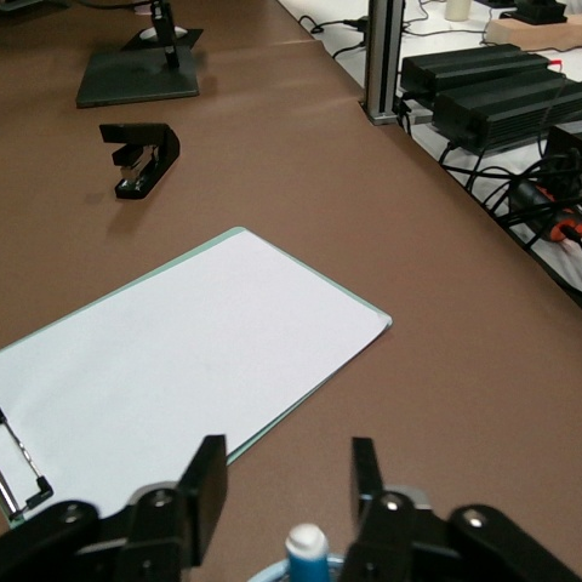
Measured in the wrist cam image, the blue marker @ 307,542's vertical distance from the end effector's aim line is 1 inch down.
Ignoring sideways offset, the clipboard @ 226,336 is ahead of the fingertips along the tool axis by 10 inches.
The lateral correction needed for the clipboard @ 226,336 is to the left.
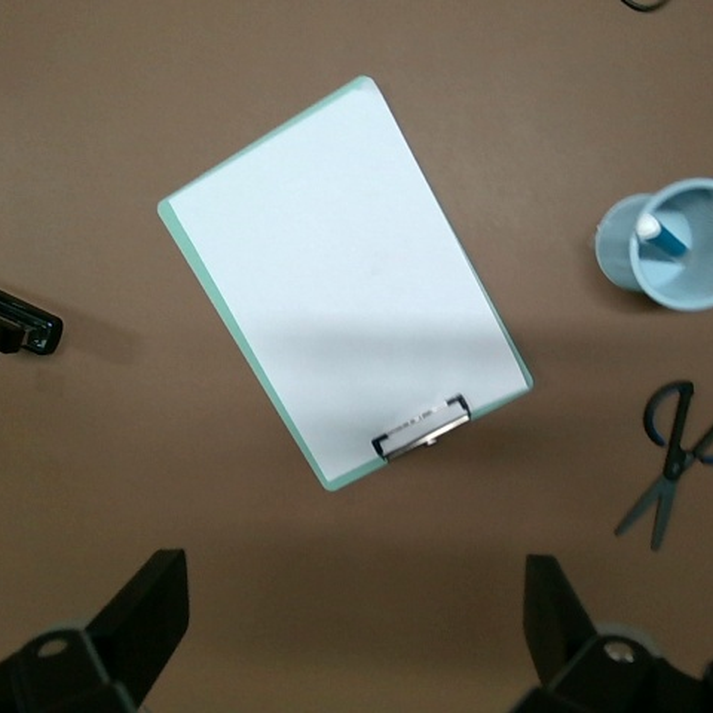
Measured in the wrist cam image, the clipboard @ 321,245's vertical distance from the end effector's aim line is 5 inches up.
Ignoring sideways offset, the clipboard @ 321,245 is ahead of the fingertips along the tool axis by 14 inches.
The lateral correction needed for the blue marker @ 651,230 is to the right.
